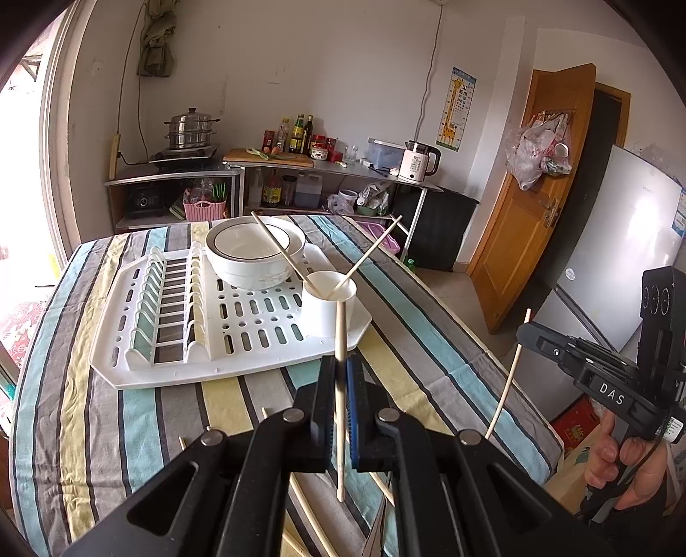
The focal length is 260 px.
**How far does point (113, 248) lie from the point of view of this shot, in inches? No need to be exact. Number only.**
16

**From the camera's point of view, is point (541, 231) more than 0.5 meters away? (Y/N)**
Y

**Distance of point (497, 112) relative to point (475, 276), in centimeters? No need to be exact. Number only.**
143

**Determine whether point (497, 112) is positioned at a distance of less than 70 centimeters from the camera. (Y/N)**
N

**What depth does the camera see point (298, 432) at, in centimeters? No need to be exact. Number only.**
7

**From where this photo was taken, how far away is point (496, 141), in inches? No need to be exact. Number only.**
59

